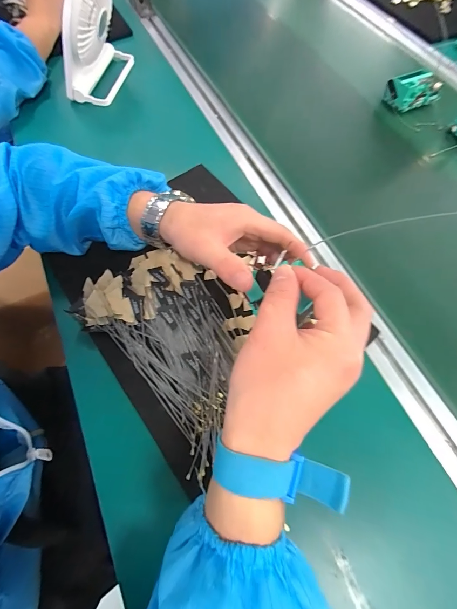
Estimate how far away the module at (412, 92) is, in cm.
50.9
